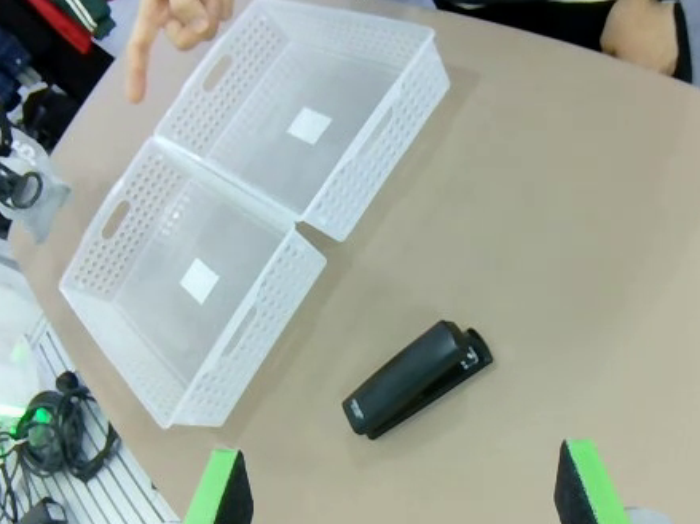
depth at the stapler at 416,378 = 41.5 cm
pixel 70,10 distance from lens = 164.5 cm
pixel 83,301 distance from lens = 64.1 cm
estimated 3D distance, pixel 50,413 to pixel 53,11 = 136.5 cm
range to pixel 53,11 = 160.9 cm
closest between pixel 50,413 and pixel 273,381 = pixel 273,381
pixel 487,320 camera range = 44.6 cm
